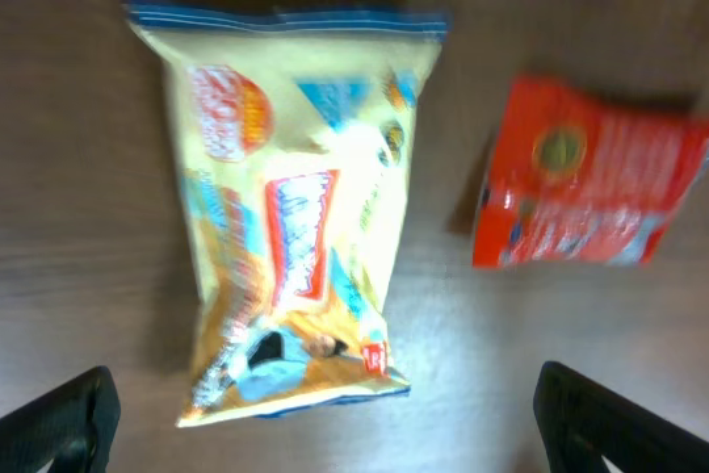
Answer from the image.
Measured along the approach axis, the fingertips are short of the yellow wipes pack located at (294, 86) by 12.5 cm.
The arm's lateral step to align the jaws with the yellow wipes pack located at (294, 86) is 1.5 cm left.
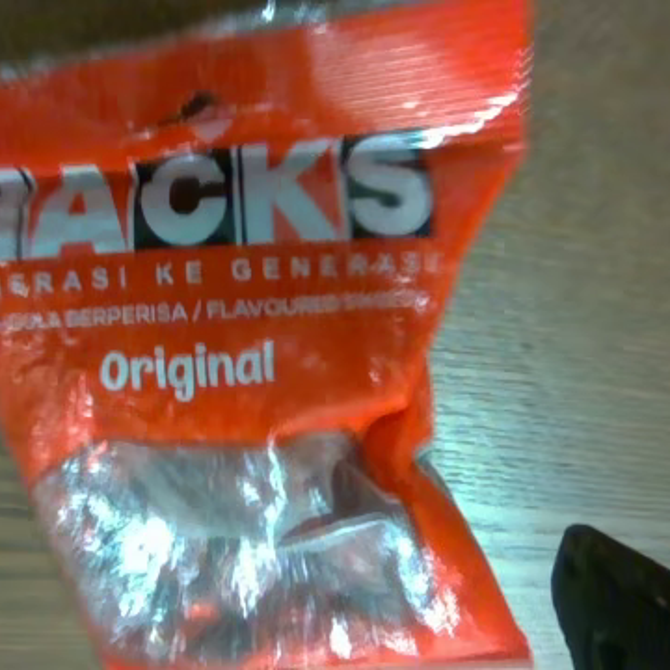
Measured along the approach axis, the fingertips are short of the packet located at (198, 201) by 3.9 cm.
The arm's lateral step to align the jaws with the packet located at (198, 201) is 1.2 cm left.
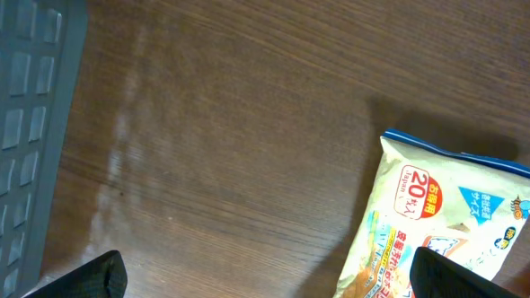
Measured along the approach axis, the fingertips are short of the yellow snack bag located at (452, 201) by 10.9 cm.
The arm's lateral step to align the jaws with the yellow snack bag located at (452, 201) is 13.5 cm right.
